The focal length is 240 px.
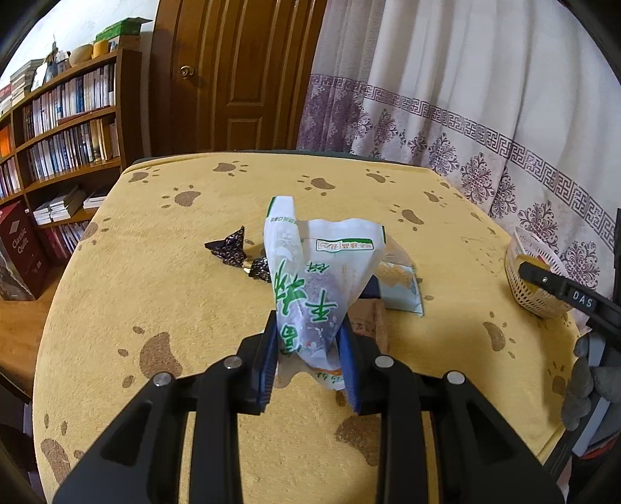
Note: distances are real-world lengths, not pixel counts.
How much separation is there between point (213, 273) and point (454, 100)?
72.1 centimetres

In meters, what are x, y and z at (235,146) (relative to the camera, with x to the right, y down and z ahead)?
(-0.386, -0.578, 1.127)

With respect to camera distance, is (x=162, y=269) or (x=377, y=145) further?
(x=377, y=145)

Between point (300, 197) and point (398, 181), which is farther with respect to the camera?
point (398, 181)

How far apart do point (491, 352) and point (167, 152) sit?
1423 mm

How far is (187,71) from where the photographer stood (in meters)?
0.757

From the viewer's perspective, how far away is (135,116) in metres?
0.755

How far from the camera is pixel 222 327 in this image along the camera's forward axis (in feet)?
0.603

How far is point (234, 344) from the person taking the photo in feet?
0.574

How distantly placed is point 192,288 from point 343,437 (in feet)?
0.595

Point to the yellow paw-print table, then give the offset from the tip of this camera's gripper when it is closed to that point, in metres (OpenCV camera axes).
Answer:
(155, 271), offset (-0.155, -0.019, 0.077)

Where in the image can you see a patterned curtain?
[466,97]

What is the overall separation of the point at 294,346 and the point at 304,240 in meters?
0.054

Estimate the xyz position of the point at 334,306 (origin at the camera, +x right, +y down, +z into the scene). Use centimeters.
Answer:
(1.1, 2.2, 10.2)

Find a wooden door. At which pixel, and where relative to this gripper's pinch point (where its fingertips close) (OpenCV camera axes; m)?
(241, 74), offset (-0.325, -0.912, 0.741)

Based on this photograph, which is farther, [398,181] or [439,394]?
[398,181]

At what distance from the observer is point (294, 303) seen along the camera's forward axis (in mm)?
103

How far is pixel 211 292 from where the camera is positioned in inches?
8.11

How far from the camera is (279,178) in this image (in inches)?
15.27

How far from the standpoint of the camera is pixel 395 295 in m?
0.222

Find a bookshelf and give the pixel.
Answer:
(66, 128)
